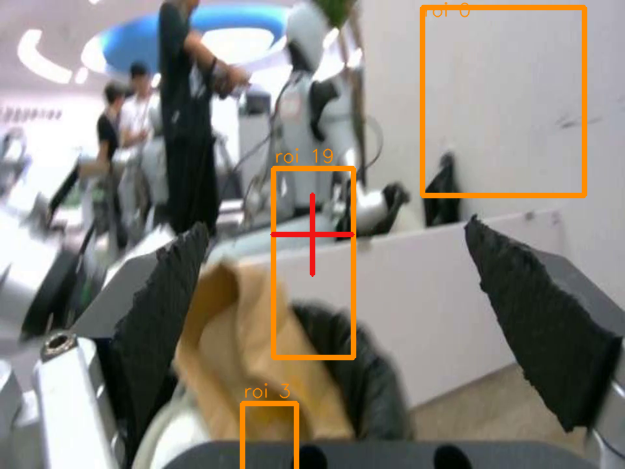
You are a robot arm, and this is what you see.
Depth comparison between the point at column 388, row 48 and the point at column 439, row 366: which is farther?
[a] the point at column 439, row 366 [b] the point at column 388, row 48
[b]
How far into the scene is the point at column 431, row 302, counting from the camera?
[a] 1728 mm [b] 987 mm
[b]
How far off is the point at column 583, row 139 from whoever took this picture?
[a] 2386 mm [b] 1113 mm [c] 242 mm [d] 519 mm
[b]
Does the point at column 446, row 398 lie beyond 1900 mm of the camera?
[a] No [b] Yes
[a]
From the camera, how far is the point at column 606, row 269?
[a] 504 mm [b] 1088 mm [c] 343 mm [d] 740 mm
[b]
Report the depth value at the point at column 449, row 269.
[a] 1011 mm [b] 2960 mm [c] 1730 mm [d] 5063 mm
[a]
